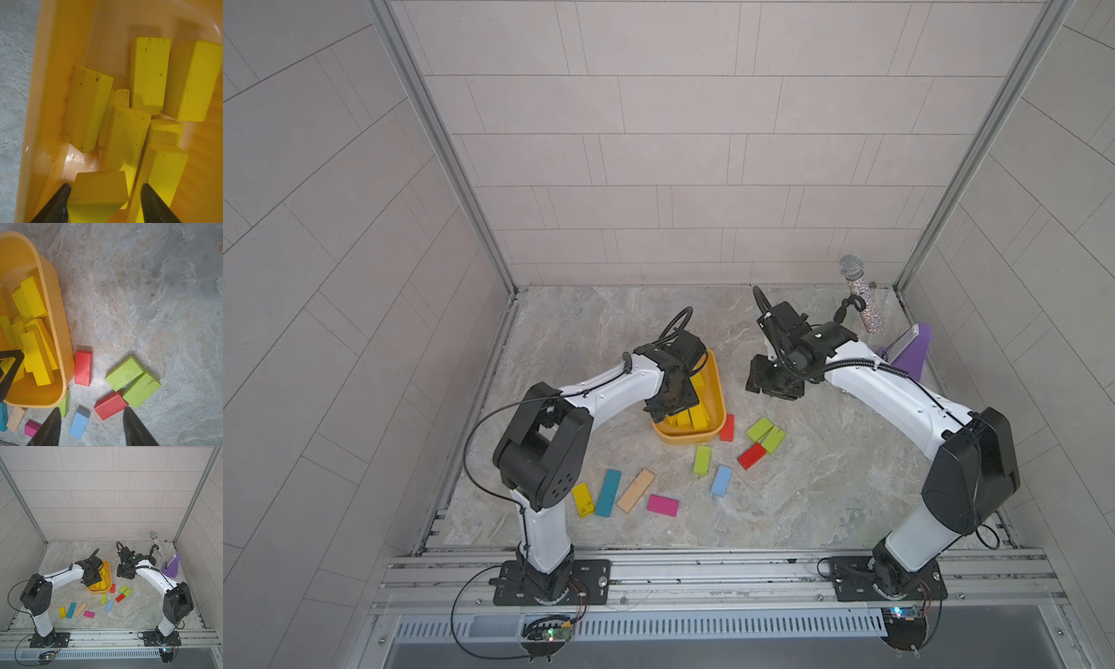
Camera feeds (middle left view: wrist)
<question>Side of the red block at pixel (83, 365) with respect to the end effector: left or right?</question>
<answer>Left, as far as I can tell.</answer>
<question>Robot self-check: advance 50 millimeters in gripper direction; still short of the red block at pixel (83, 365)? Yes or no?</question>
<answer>Yes</answer>
